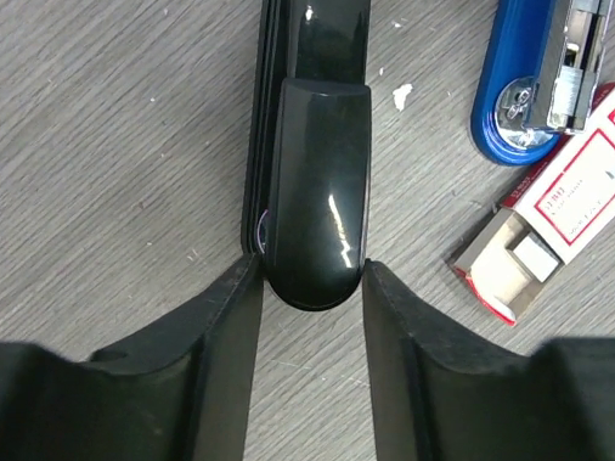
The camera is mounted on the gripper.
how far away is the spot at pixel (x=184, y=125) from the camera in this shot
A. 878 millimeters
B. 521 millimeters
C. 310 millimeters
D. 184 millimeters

D

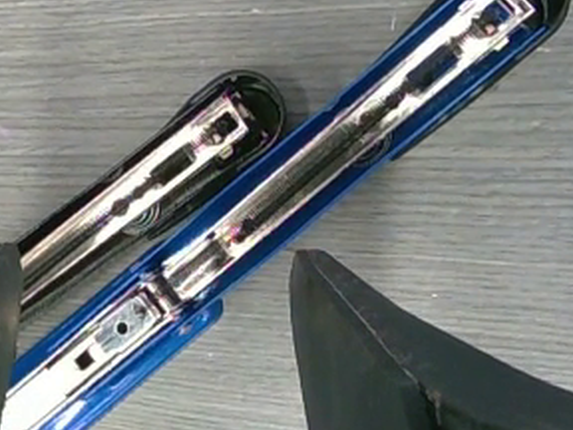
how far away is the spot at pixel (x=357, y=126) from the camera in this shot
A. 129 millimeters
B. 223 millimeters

B

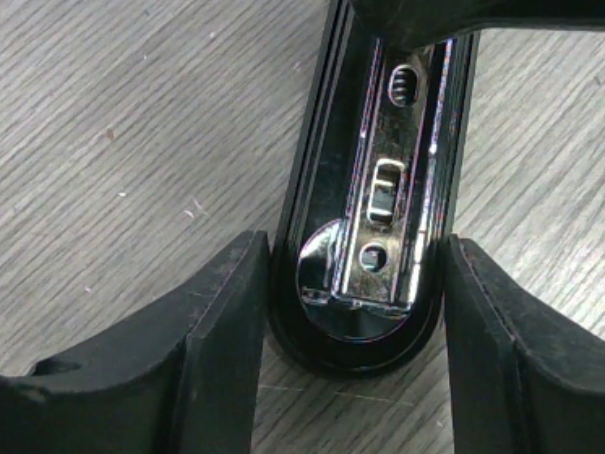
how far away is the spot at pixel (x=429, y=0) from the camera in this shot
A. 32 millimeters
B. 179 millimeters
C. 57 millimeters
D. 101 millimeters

D

